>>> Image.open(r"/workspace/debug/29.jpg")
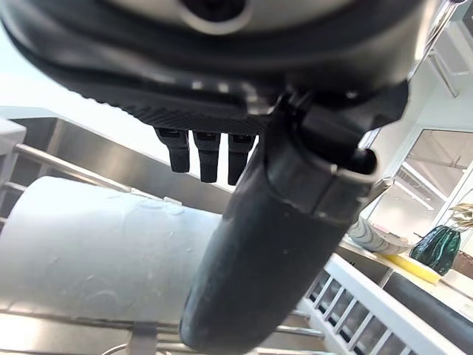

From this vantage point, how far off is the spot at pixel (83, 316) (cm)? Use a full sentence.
Relative to the camera, the spot at pixel (83, 316) sits at a depth of 11.4 cm.
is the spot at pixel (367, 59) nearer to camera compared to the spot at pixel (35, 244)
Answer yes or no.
yes
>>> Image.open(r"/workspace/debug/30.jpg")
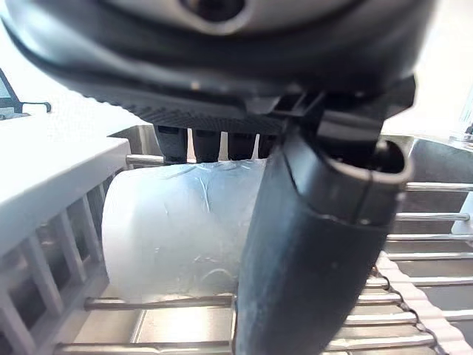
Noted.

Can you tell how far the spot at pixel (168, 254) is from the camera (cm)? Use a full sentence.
Along the camera's viewing axis, the spot at pixel (168, 254) is 8.8 cm out.
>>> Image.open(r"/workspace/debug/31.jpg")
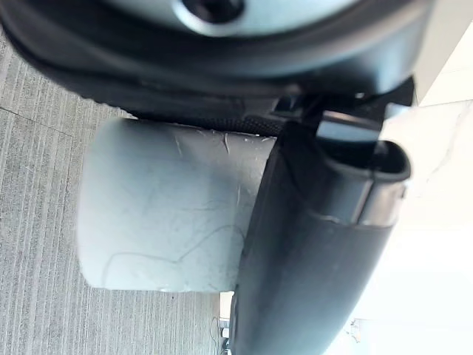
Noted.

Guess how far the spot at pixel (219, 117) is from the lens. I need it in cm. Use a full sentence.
Judging by eye, the spot at pixel (219, 117) is 6.5 cm from the camera.
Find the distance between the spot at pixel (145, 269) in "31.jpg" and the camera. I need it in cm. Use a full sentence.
The spot at pixel (145, 269) in "31.jpg" lies at roughly 9.5 cm from the camera.
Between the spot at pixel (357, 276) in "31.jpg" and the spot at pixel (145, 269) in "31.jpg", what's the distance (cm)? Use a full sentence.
The real-world distance between the spot at pixel (357, 276) in "31.jpg" and the spot at pixel (145, 269) in "31.jpg" is approximately 8.1 cm.
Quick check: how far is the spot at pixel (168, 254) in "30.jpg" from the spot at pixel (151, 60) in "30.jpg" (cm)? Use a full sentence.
Taking depth into account, the spot at pixel (168, 254) in "30.jpg" and the spot at pixel (151, 60) in "30.jpg" are 6.7 cm apart.
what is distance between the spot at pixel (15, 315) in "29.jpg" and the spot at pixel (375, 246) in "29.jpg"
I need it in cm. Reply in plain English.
Straight-line distance, the spot at pixel (15, 315) in "29.jpg" to the spot at pixel (375, 246) in "29.jpg": 69.0 cm.
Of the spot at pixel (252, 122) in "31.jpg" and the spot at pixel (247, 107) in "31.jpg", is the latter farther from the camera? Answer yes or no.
no
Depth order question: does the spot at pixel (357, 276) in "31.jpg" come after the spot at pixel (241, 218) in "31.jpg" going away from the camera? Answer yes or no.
no
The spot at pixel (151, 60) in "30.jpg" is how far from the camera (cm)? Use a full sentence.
The spot at pixel (151, 60) in "30.jpg" appears at a camera distance of 5.3 cm.
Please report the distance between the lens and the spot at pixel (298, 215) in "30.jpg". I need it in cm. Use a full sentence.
The spot at pixel (298, 215) in "30.jpg" has a depth from the camera of 5.6 cm.
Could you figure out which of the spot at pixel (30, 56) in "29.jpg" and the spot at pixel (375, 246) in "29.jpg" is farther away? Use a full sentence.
Seen from the camera, of the spot at pixel (30, 56) in "29.jpg" and the spot at pixel (375, 246) in "29.jpg" the further one is the spot at pixel (375, 246) in "29.jpg".
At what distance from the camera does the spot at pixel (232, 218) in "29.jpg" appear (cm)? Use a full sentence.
In camera coordinates, the spot at pixel (232, 218) in "29.jpg" has a depth of 7.2 cm.
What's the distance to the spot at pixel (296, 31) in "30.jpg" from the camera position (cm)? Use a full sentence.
The camera sees the spot at pixel (296, 31) in "30.jpg" at a depth of 4.6 cm.
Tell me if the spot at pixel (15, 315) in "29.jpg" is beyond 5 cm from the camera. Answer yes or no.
yes
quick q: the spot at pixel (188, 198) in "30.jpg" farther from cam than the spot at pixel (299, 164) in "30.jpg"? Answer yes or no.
yes
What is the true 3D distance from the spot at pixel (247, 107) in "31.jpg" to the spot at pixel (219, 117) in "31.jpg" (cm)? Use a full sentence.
The distance of the spot at pixel (247, 107) in "31.jpg" from the spot at pixel (219, 117) in "31.jpg" is about 1.2 cm.
